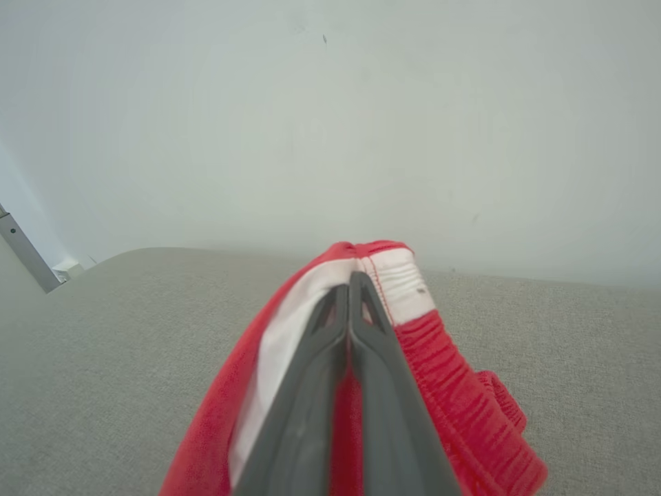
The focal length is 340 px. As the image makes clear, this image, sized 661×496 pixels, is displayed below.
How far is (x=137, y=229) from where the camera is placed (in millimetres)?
841

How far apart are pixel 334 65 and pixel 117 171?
1.838ft

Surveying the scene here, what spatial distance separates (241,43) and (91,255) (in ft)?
2.629

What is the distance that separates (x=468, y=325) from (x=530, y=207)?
24.1cm

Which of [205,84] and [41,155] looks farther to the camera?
[41,155]

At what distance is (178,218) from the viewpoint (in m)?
0.751

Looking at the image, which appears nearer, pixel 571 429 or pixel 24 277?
pixel 571 429

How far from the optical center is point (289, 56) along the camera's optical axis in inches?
18.95

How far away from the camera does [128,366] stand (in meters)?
0.331

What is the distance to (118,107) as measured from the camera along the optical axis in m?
0.675

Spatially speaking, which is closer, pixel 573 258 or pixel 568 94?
pixel 568 94

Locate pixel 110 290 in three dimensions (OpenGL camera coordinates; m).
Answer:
(-0.320, -0.062, -0.513)

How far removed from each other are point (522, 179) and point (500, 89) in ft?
0.361

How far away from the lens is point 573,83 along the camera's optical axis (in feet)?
1.140

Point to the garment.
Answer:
(471, 406)

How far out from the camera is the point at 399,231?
1.722 feet

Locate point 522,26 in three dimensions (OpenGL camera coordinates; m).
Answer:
(0.202, 0.234, -0.348)

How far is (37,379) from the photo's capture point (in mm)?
355
